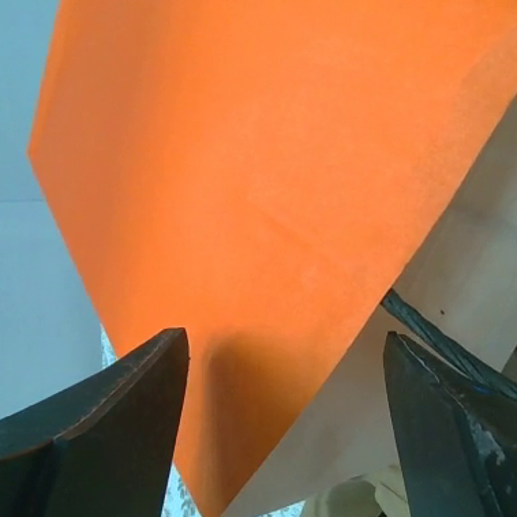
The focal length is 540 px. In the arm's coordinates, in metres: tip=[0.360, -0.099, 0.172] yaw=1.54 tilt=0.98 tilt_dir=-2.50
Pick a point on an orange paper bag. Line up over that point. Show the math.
Orange paper bag: pixel (263, 120)
Where the gripper would land: (285, 343)
Offset right in the image: about -0.017 m
Offset up in the image: about 0.063 m
Image right, in the arm's axes = (cos(yaw), sin(yaw)) = (cos(1.54), sin(1.54)) = (0.031, 1.000)
Image up, in the arm's axes = (-sin(yaw), cos(yaw)) = (-1.000, 0.031)
Move = offset right * image right + offset up * image up = -0.017 * (0.031, 1.000) + 0.063 * (-1.000, 0.031) = (-0.064, -0.015) m
Goal = tip + move = (0.360, -0.099) + (-0.064, -0.015) = (0.296, -0.114) m
Length of the move = sqrt((-0.064)^2 + (-0.015)^2) = 0.066 m
Lined up already (within 0.02 m)? 0.066 >= 0.02, so no
